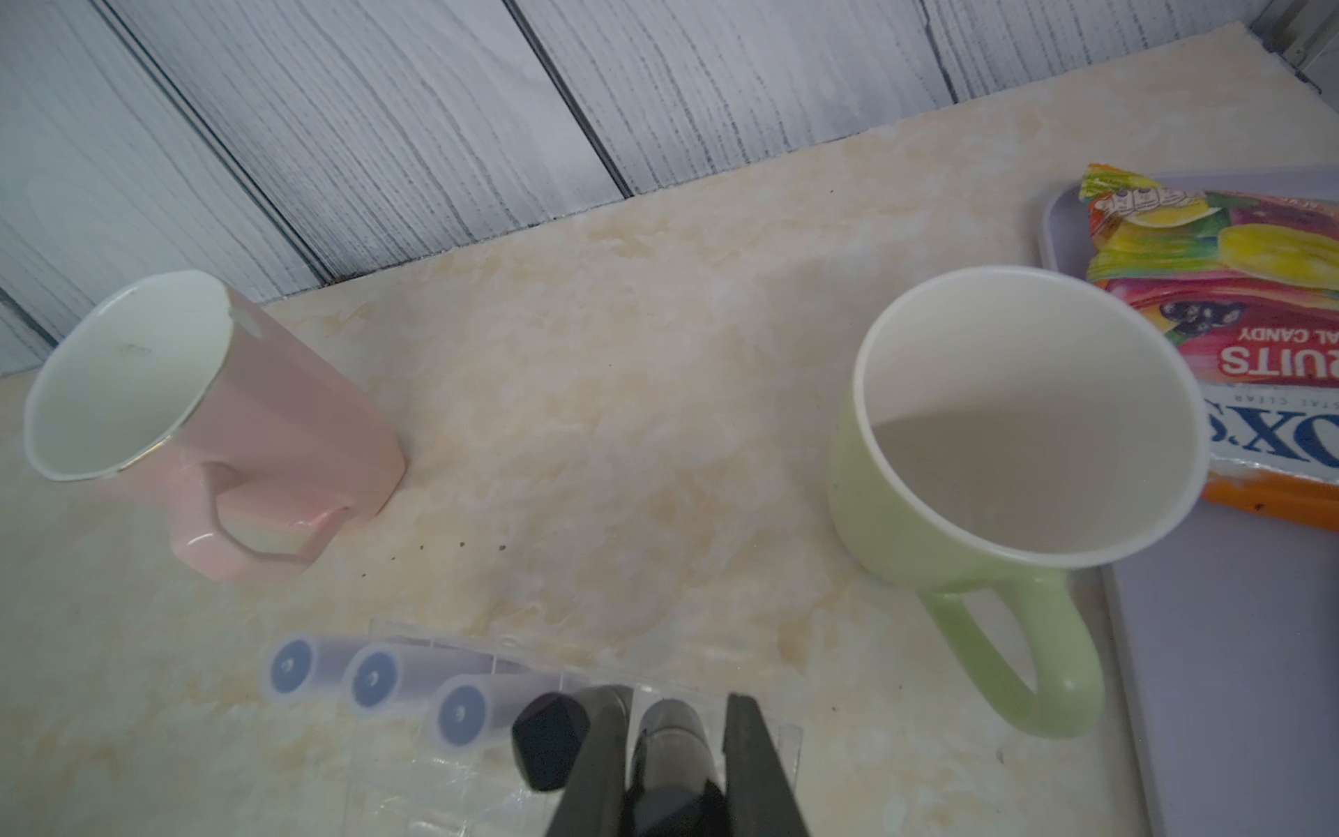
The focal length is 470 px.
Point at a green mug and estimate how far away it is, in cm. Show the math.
Position in the image: (992, 356)
Edges: (937, 625), (1090, 285)
Apparent span = sqrt((1090 - 937)^2 + (625 - 285)^2) = 373 px
Actual span: about 11.5 cm
Distance from the camera = focal length * actual span / apparent span = 470 * 11.5 / 373 = 14.5 cm
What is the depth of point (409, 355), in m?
0.297
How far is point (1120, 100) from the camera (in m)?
0.283
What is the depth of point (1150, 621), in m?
0.182
